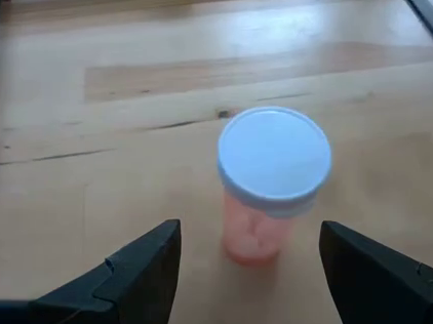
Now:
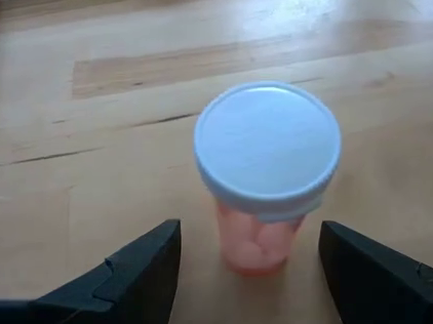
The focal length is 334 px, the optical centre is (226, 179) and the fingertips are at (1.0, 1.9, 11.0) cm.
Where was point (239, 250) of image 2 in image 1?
[240, 242]
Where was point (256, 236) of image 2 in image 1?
[254, 229]
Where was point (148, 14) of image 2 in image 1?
[154, 26]
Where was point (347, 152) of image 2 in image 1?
[335, 162]
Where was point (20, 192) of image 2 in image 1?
[38, 187]
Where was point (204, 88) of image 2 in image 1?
[207, 98]
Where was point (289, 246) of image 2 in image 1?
[282, 239]
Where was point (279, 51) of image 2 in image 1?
[274, 67]
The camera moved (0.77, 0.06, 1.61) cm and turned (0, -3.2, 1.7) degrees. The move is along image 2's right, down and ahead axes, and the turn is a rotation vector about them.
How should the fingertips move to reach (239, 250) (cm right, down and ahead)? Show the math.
In image 1: (240, 242)
Lens distortion: small
Corrected for the turn = (240, 242) rotated by (0, 3.2, -1.7) degrees = (261, 242)
Disparity in x = 261 - 239 = 22 px
Pixels from centre = 261 - 226 = 35 px
Depth = (focal length · move right - pixels from centre · move ahead) / disparity = (334 · 0.77 - 35 · 1.61) / 22 = (257.18 - 56.35) / 22 = 200.83 / 22 = 9.1 cm
Right of the camera = (x - centre x) · depth / focal length = (239 - 226) · 9.1 / 334 = 0.4 cm
Down from the camera = (y - centre y) · depth / focal length = (250 - 179) · 9.1 / 334 = 1.9 cm
From the fingertips = (right, down, depth) - fingertips = (0.4, 1.9, 9.1) - (1.0, 1.9, 11.0) = (-0.6, 0.0, -1.9) cm
Between the fingers? yes
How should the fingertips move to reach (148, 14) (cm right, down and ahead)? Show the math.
In image 1: (154, 26)
Lens distortion: small
Corrected for the turn = (154, 26) rotated by (0, 3.2, -1.7) degrees = (169, 30)
Disparity in x = 169 - 148 = 21 px
Pixels from centre = 169 - 226 = -57 px
Depth = (focal length · move right - pixels from centre · move ahead) / disparity = (334 · 0.77 - (-57) · 1.61) / 21 = (257.18 - (-91.77)) / 21 = 348.95 / 21 = 16.6 cm
Right of the camera ≈ -4.0 cm
Down from the camera ≈ -8.3 cm
From the fingertips = (right, down, depth) - fingertips = (-4.0, -8.3, 16.6) - (1.0, 1.9, 11.0) = (-5.0, -10.2, 5.6) cm
Between the fingers? no
